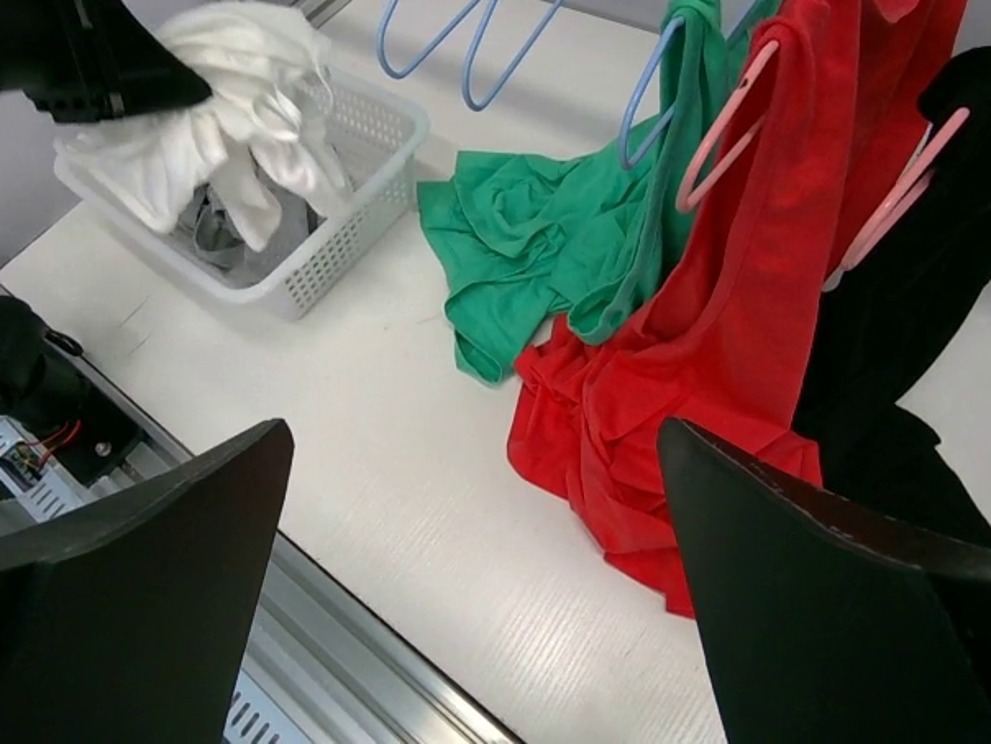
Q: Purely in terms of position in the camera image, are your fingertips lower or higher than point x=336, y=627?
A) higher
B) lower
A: A) higher
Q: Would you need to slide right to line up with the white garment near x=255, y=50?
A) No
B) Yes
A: A) No
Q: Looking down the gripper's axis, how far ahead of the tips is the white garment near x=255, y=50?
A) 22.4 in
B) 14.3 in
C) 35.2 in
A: B) 14.3 in
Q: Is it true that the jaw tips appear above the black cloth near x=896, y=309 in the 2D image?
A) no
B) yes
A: A) no
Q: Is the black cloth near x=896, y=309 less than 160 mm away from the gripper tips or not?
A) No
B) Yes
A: A) No
